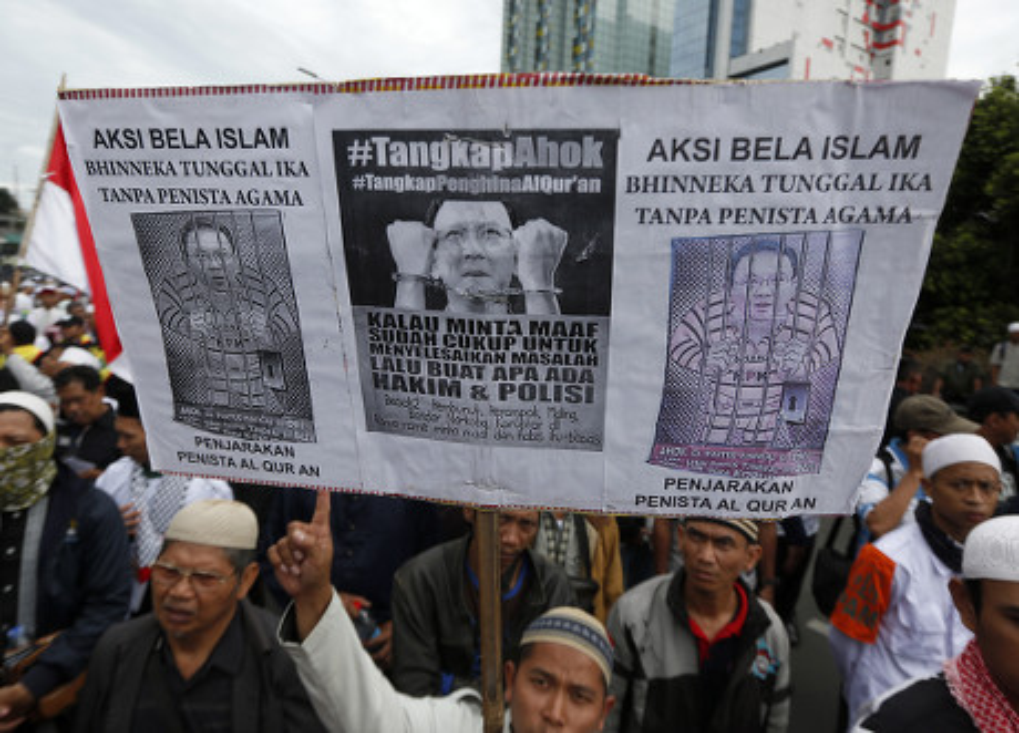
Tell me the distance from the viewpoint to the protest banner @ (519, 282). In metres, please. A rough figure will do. Approx. 0.99 m
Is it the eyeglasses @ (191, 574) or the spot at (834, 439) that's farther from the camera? The eyeglasses @ (191, 574)
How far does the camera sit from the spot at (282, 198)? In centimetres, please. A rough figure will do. Approx. 103 cm
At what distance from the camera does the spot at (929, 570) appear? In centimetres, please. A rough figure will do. Approx. 160 cm
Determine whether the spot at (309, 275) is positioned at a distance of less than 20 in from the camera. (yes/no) No
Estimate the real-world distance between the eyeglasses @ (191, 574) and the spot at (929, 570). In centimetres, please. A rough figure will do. Approx. 146 cm
